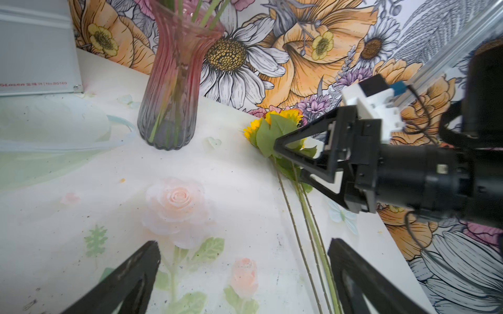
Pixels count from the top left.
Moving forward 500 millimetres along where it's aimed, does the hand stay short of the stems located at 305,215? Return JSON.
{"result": false}
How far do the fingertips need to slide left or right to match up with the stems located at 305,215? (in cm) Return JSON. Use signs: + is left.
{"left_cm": -13.1}
